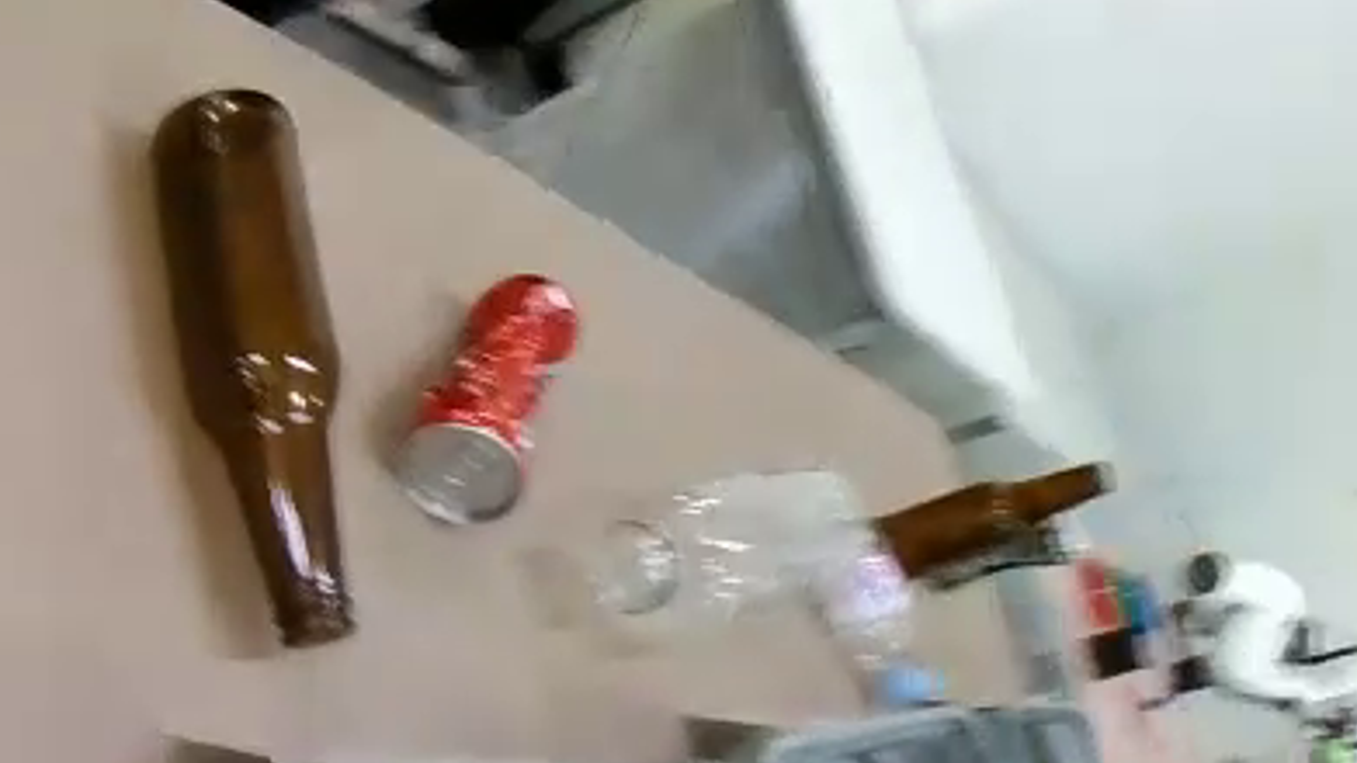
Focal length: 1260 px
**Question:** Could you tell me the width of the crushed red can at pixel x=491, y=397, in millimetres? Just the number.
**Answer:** 45

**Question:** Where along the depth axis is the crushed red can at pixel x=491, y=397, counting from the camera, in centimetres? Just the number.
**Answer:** 49.4

